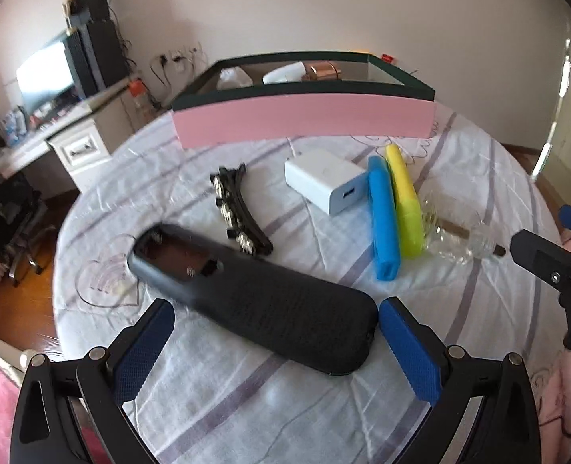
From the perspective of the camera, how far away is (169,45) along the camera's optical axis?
2.962ft

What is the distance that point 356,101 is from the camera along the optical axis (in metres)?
0.209

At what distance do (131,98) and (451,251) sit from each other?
1.284 meters

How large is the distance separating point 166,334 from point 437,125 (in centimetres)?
35.2

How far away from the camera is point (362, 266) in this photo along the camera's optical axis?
134mm

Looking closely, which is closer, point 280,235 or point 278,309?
point 278,309

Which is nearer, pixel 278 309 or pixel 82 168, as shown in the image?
pixel 278 309

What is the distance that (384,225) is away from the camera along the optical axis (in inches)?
5.03

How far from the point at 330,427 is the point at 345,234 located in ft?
0.360

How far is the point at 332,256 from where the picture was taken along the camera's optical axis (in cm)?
14.0

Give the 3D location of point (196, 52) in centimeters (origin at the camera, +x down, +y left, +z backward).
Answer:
(-93.5, 45.4, -97.0)

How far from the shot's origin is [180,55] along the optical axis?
3.146 feet

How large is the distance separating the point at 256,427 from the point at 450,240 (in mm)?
151

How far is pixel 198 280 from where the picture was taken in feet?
0.391

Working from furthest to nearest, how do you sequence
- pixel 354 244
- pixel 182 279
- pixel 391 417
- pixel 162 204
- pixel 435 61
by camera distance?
pixel 435 61 → pixel 162 204 → pixel 354 244 → pixel 182 279 → pixel 391 417

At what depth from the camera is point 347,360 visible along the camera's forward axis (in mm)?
93

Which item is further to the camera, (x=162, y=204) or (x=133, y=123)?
(x=133, y=123)

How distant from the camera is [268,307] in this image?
0.360ft

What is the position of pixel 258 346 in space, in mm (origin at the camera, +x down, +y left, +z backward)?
(54, 12, -106)

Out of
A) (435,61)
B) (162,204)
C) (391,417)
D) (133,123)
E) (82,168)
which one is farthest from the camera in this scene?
(435,61)

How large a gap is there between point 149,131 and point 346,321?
342 millimetres

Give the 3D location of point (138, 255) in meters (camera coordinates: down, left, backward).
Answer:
(0.015, 0.088, -0.130)

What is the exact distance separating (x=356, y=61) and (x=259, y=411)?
0.491 metres
